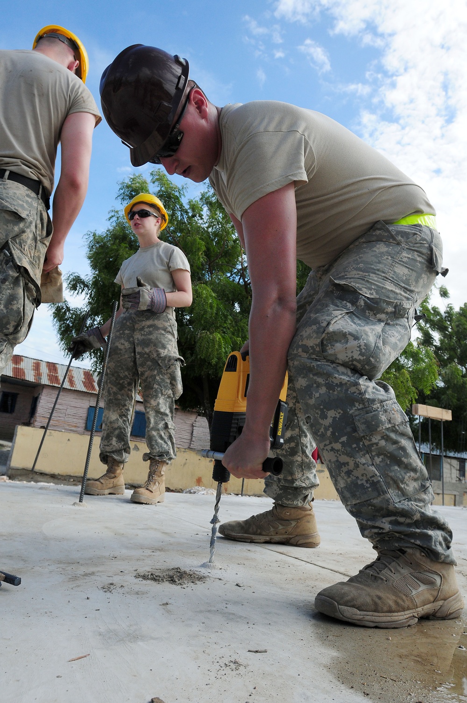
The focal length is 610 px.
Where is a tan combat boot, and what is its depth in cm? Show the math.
Location: (276, 527)
Edge pixels: (219, 529), (315, 526)
Size in the image = sqrt((315 - 219)^2 + (529 - 526)^2) = 96 px
Physical size: about 31.0 cm
Depth = focal length * physical size / size in the image = 610 * 31.0 / 96 = 197.0 cm
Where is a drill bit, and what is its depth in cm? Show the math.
Location: (215, 523)
Edge pixels: (210, 563), (219, 481)
Size in the image = sqrt((219 - 210)^2 + (563 - 481)^2) = 82 px
Physical size: about 22.5 cm
Depth = focal length * physical size / size in the image = 610 * 22.5 / 82 = 167.4 cm
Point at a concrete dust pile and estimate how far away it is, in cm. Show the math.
Location: (172, 576)
Edge pixels: (134, 574), (207, 577)
Size in the image = sqrt((207 - 134)^2 + (577 - 574)^2) = 73 px
Physical size: about 16.9 cm
Depth = focal length * physical size / size in the image = 610 * 16.9 / 73 = 141.2 cm
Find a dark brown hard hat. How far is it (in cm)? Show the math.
Location: (143, 98)
Edge pixels: (135, 165), (149, 47)
Size in the image = sqrt((149 - 135)^2 + (165 - 47)^2) = 119 px
Physical size: about 29.2 cm
Depth = focal length * physical size / size in the image = 610 * 29.2 / 119 = 149.7 cm
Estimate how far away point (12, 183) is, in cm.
172.5
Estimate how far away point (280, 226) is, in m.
1.345
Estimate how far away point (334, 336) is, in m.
1.331
